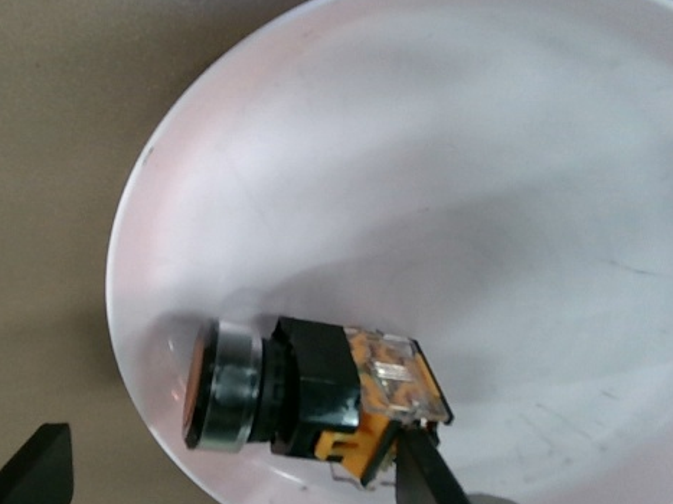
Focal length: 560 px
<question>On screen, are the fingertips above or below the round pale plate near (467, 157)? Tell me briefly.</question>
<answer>In the picture, the fingertips are below the round pale plate near (467, 157).</answer>
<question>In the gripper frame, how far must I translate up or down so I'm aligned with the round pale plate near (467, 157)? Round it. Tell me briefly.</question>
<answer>3 inches up relative to the gripper axis.</answer>
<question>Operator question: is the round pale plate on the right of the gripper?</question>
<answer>yep</answer>
